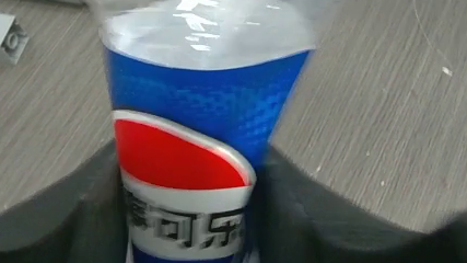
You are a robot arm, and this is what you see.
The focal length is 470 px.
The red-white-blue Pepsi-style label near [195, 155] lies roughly 5.4 centimetres from the fingertips.
